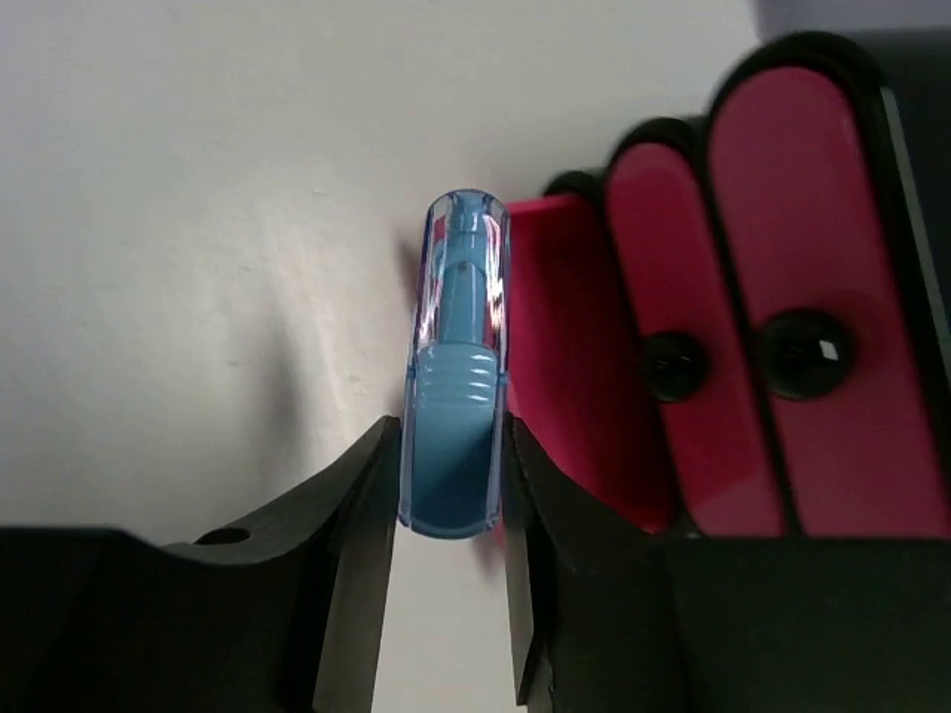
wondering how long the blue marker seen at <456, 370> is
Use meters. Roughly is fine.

0.09 metres.

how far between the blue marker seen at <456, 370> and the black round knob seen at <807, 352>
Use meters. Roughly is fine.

0.11 metres.

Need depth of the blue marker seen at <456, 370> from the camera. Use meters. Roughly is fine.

0.14 metres.

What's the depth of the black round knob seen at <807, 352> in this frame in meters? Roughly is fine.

0.18 metres.

